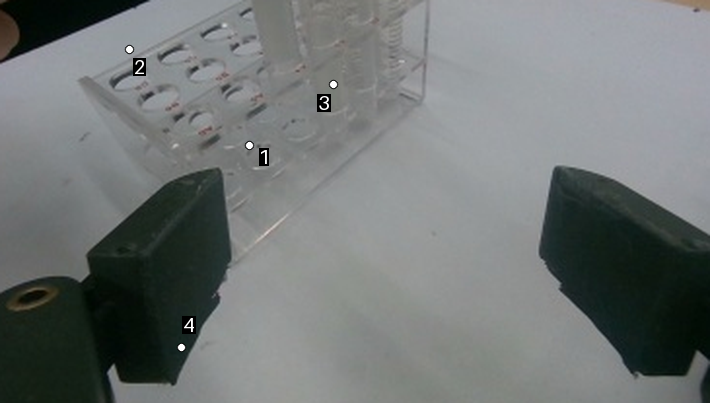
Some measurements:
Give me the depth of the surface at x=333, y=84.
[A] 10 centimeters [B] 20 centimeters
B
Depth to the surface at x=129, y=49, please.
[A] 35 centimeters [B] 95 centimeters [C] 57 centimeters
A
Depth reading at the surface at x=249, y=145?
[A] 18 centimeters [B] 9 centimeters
A
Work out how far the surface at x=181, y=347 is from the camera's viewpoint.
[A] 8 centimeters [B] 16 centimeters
A
